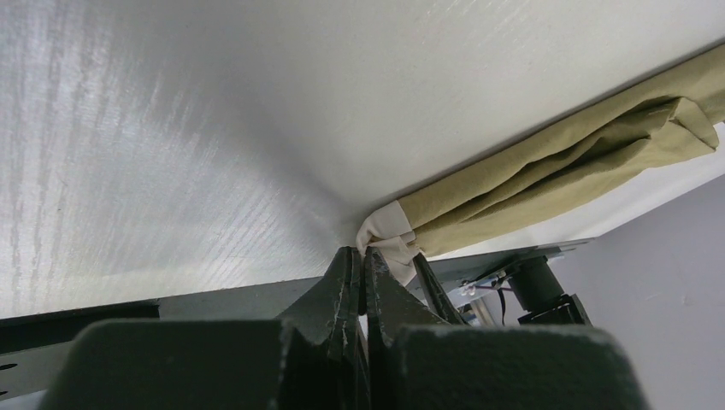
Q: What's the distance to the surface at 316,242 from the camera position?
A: Approx. 16.2 centimetres.
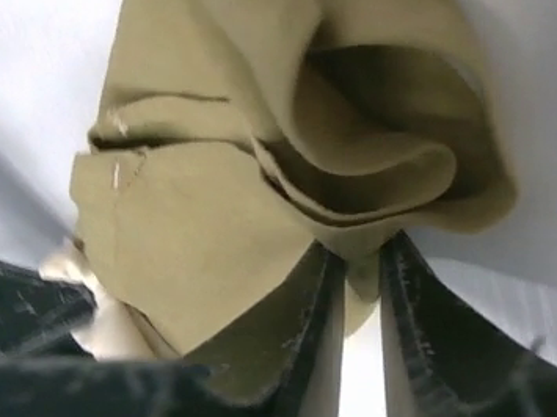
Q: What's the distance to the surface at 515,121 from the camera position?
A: Approx. 11.8 centimetres.
